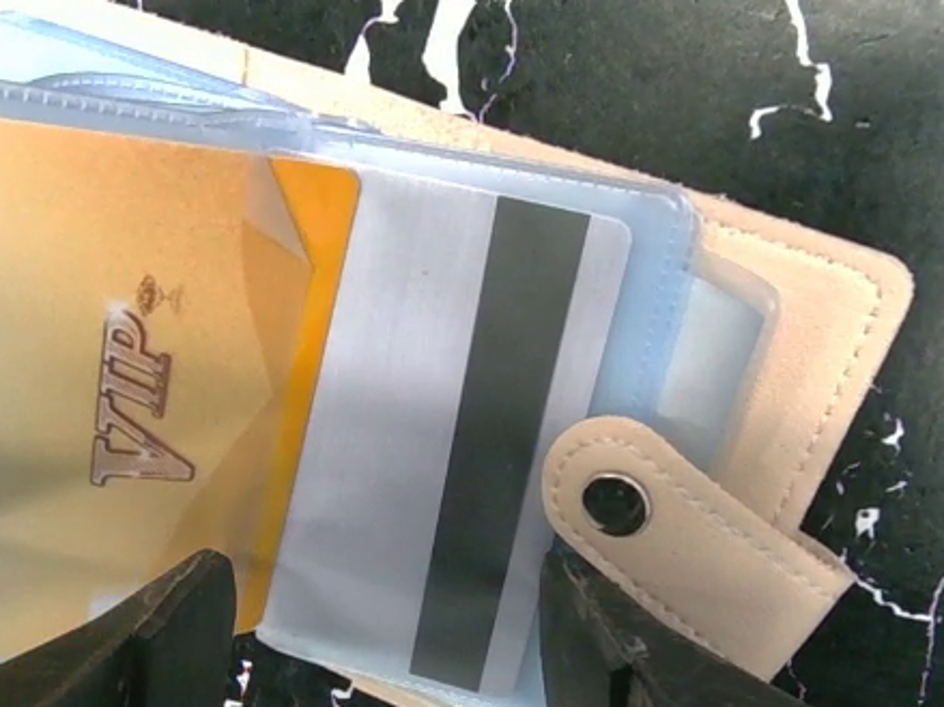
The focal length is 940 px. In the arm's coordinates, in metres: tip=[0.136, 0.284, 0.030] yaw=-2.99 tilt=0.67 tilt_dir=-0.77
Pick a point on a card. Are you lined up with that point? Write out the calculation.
Card: at (134, 258)
Where the gripper would land if lowered straight down: (396, 558)
Gap right in the image ≈ -0.021 m
Gap up in the image ≈ 0.052 m
Image right, in the arm's axes = (cos(yaw), sin(yaw)) = (cos(-2.99), sin(-2.99)) = (-0.989, -0.151)
Image up, in the arm's axes = (-sin(yaw), cos(yaw)) = (0.151, -0.989)
Move = gap right × image right + gap up × image up = -0.021 × (-0.989, -0.151) + 0.052 × (0.151, -0.989) = (0.029, -0.048) m
Goal = tip + move = (0.136, 0.284) + (0.029, -0.048) = (0.165, 0.236) m
Distance to move = √(0.029² + (-0.048)²) = 0.056 m
Lined up (within 0.02 m)? 0.056 ≥ 0.02, so no
